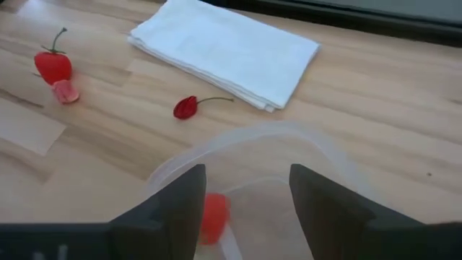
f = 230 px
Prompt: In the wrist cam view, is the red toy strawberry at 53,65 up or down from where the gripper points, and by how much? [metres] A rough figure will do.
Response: 0.03 metres up.

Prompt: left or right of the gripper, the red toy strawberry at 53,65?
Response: Left, as far as I can tell.

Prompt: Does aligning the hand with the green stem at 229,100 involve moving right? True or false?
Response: False

